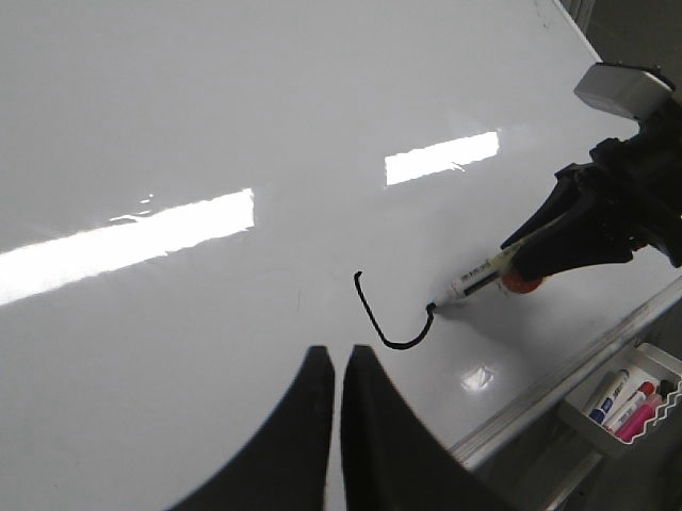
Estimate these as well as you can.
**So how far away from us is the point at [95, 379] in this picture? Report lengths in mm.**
253 millimeters.

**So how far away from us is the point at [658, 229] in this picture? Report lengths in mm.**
320 millimeters.

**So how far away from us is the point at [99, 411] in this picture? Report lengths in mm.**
249 millimeters.

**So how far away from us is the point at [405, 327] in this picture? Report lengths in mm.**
368 millimeters.

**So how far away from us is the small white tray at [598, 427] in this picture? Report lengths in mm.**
627 millimeters.

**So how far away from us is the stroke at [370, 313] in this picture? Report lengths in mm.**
359 millimeters.

